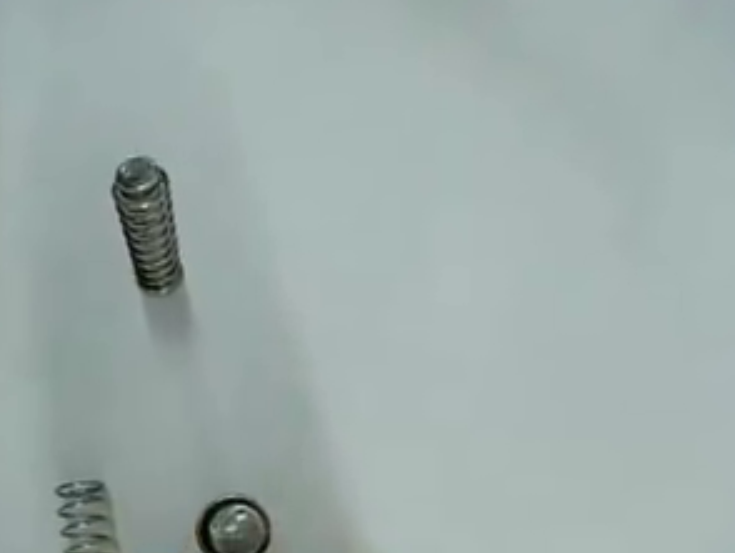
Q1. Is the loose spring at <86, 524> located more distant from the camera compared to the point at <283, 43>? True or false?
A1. False.

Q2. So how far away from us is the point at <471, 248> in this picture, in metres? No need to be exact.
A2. Approx. 0.22 m.

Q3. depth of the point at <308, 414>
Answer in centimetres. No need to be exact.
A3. Approx. 17 cm.

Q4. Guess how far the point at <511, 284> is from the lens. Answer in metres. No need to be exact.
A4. Approx. 0.22 m.

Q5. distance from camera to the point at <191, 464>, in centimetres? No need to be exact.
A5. Approx. 15 cm.

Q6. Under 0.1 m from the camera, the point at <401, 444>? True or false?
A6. False.

